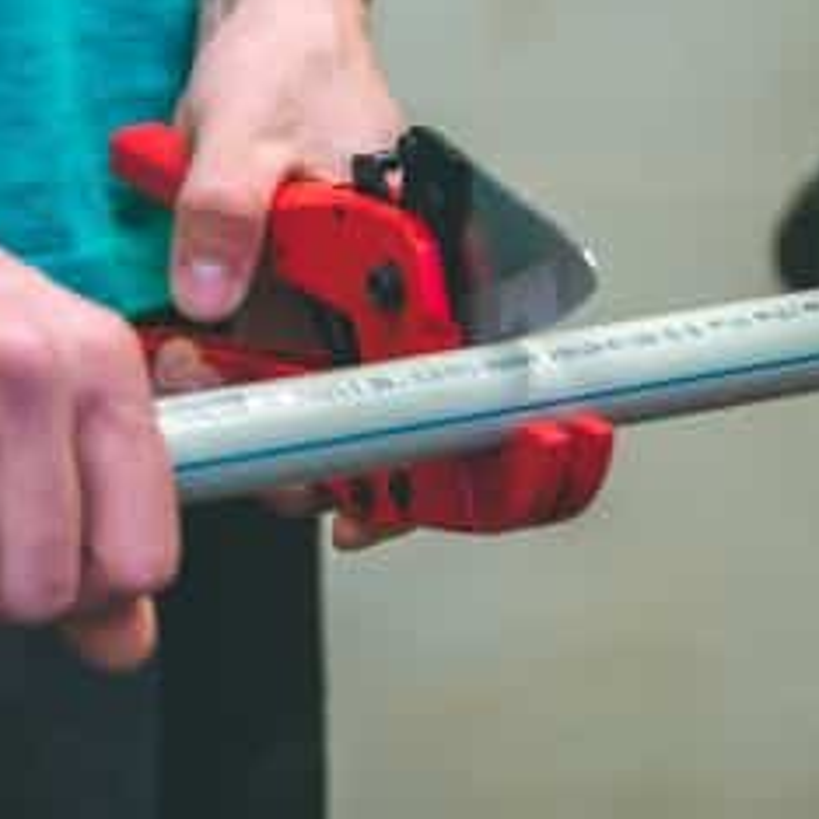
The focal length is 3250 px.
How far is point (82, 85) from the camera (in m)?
1.049
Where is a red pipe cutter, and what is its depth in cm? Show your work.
Pixel: (407, 306)
Endpoints: (148, 124), (593, 495)
Size in the image = sqrt((593 - 148)^2 + (495 - 124)^2) = 579 px
True size: about 17.0 cm
Depth = focal length * true size / size in the image = 3250 * 17.0 / 579 = 95.4 cm
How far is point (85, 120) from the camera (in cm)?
104.4
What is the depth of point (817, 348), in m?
0.974
